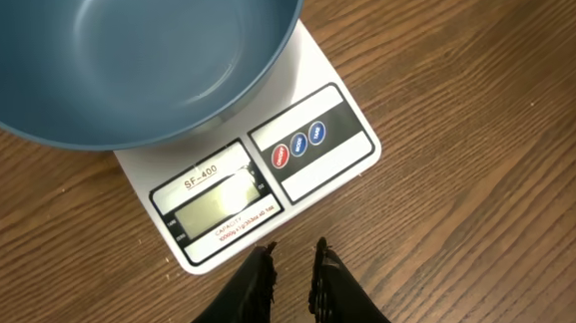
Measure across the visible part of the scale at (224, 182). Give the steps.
Physical size ≈ 15.1 cm
Opposite edges: (150, 215), (345, 87)
Size in pixels = √((345 - 150)² + (215 - 87)²) = 233 px
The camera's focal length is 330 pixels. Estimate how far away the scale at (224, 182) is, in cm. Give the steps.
Depth = focal length × physical size / size in pixels = 330 × 15.1 / 233 = 21.4 cm
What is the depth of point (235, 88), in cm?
19.0
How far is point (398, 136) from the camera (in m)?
0.236
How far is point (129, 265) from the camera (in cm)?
21.5
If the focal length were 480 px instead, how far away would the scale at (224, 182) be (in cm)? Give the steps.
Depth = focal length × physical size / size in pixels = 480 × 15.1 / 233 = 31.1 cm
